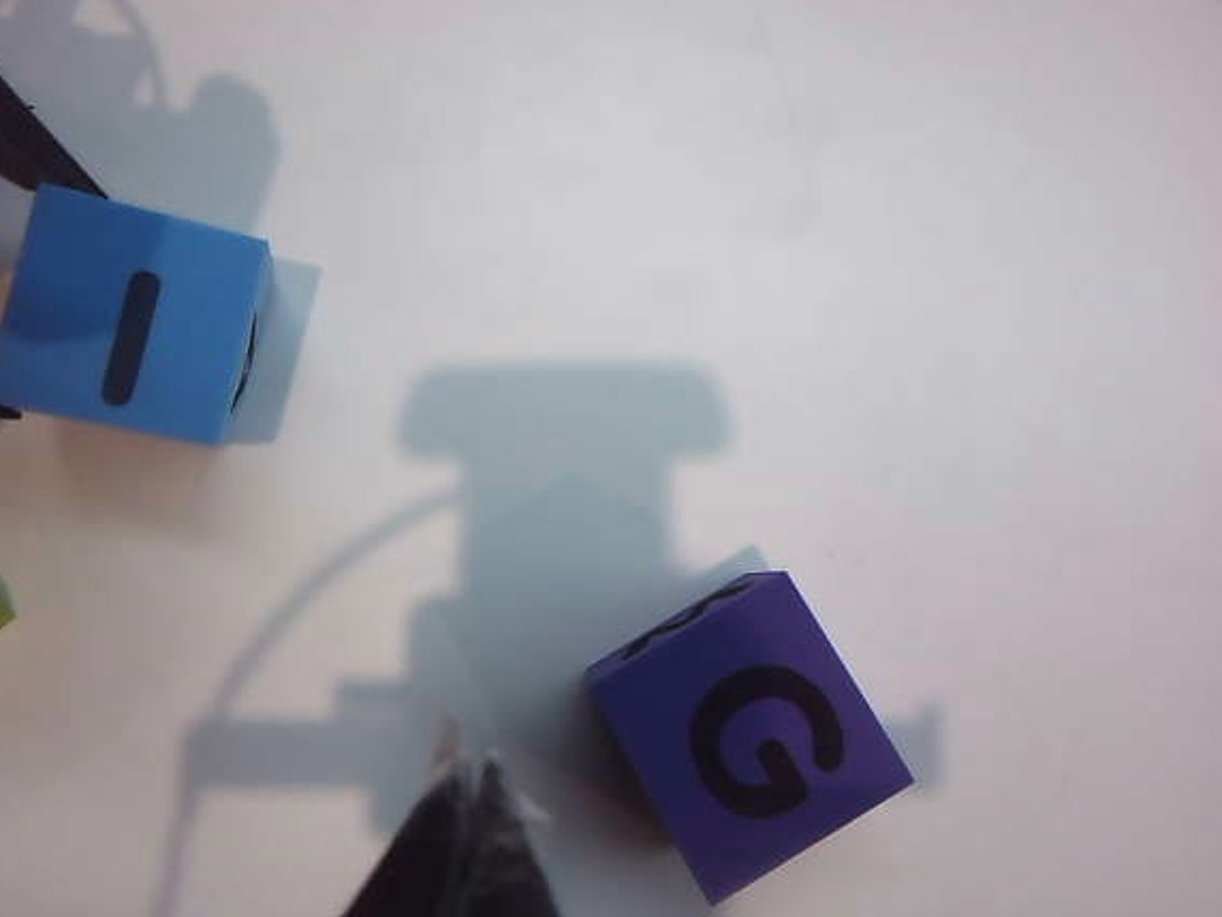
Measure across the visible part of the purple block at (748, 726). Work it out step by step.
Real span ≈ 5.0 cm
Edges: (646, 789), (845, 668)
Span in the image = √((845 - 646)² + (789 - 668)²) = 233 px
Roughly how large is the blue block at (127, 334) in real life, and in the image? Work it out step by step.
Real span ≈ 4.9 cm
Edges: (105, 423), (159, 214)
Span in the image = √((159 - 105)² + (423 - 214)²) = 216 px
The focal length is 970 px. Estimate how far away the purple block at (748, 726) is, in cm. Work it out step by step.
Depth = focal length × real span / span in the image = 970 × 5.0 / 233 = 20.8 cm
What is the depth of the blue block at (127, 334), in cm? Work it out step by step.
Depth = focal length × real span / span in the image = 970 × 4.9 / 216 = 22.0 cm
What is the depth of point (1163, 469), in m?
0.266
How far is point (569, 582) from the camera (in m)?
0.264
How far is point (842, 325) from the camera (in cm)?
27.5
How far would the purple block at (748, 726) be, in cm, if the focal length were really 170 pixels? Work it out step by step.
Depth = focal length × real span / span in the image = 170 × 5.0 / 233 = 3.6 cm
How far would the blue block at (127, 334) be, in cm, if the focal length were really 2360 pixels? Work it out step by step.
Depth = focal length × real span / span in the image = 2360 × 4.9 / 216 = 53.5 cm
